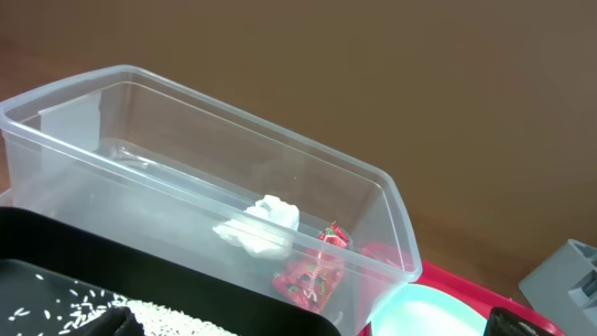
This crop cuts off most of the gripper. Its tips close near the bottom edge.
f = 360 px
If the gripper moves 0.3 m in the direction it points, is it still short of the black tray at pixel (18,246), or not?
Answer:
no
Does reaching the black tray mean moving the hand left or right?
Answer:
left
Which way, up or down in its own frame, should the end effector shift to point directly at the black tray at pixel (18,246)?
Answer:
down
